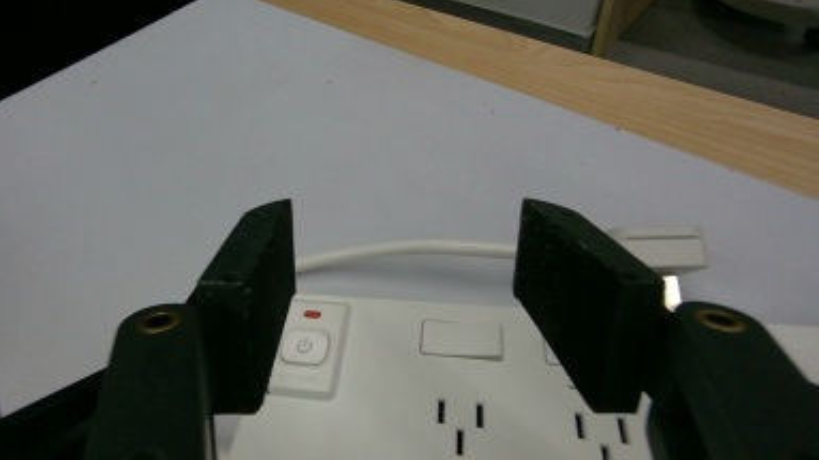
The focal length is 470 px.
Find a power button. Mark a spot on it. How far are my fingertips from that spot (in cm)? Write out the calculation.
Where the fingertips would meet: at (401, 230), depth ≈ 11.2 cm
Power button: at (304, 349), depth ≈ 17.6 cm
Ahead = object depth − fingertip depth = 17.6 − 11.2 = 6.4 cm
Right of the fingertips ≈ -3.2 cm
Down from the fingertips ≈ 4.9 cm
Distance = √(ahead² + right² + down²) = √(6.4² + (-3.2)² + 4.9²) = 8.7 cm
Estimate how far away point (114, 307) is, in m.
0.232
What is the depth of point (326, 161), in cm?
28.5
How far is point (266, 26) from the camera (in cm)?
41.3
